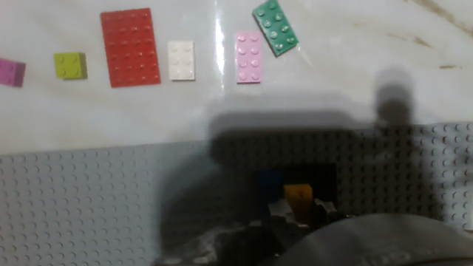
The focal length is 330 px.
Could you tell me how long the pink brick @ 248,38 is in the real world (centimeters)?
3.3
need width of the pink brick @ 248,38
In centimeters, please.
1.6
what depth is the grey baseplate at
In centimeters, please.
23.0
